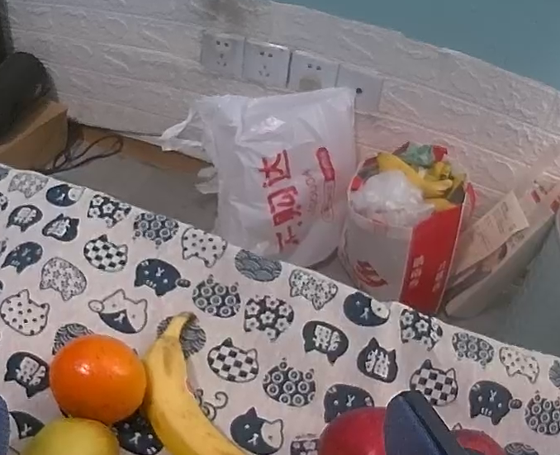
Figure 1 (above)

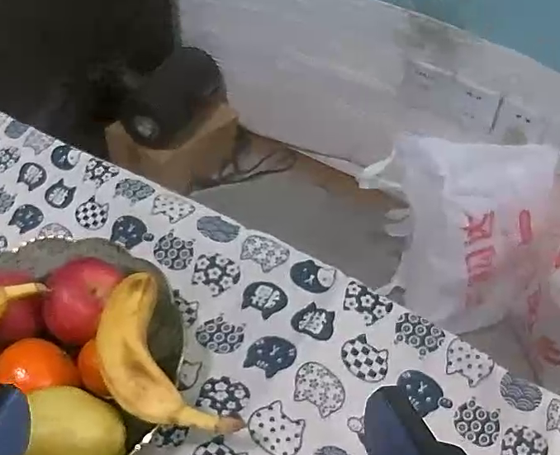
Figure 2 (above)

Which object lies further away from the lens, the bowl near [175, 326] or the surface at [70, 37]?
The surface at [70, 37].

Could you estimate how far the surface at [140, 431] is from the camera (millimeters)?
302 mm.

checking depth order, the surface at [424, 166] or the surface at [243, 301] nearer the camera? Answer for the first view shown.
The surface at [243, 301].

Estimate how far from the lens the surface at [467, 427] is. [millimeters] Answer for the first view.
375 mm.

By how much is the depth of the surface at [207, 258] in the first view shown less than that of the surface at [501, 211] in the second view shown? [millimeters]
288 mm.

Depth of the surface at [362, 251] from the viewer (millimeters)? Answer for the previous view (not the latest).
779 mm.

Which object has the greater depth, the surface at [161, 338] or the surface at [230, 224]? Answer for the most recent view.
The surface at [230, 224].

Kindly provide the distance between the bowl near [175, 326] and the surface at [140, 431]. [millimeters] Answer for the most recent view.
85 mm.

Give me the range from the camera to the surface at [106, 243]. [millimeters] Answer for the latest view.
416 mm.

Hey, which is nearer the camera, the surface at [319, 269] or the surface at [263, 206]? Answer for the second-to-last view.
The surface at [263, 206].

